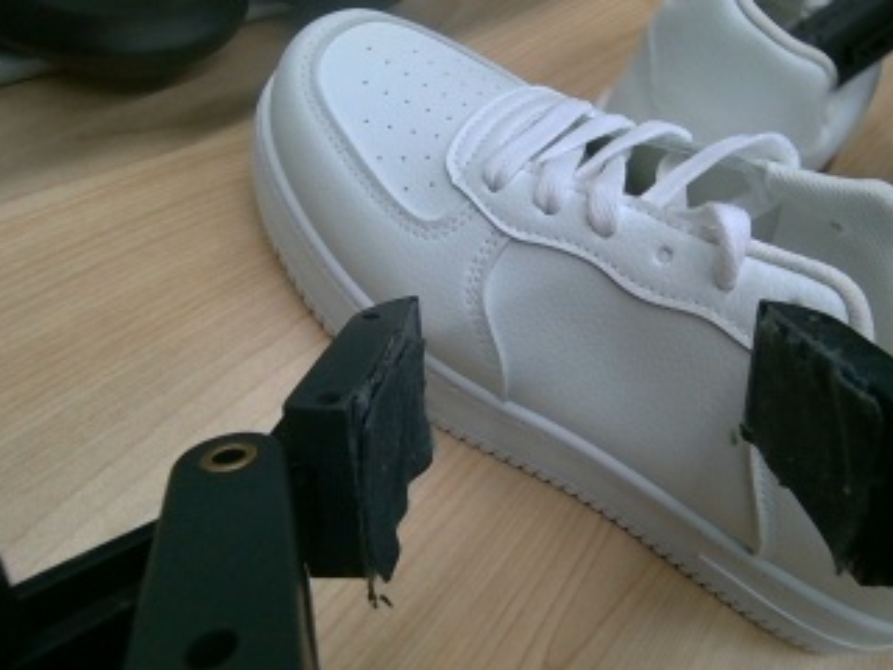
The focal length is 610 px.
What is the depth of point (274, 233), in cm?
19.2
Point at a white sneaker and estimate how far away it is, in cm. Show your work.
Position in the image: (442, 191)
Opposite edges: (559, 485), (773, 138)
Apparent size = sqrt((773 - 559)^2 + (485 - 138)^2) = 408 px
Physical size: about 11.8 cm
Distance from the camera = focal length * physical size / apparent size = 610 * 11.8 / 408 = 17.6 cm
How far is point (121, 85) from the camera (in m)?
0.216
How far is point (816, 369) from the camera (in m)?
0.084
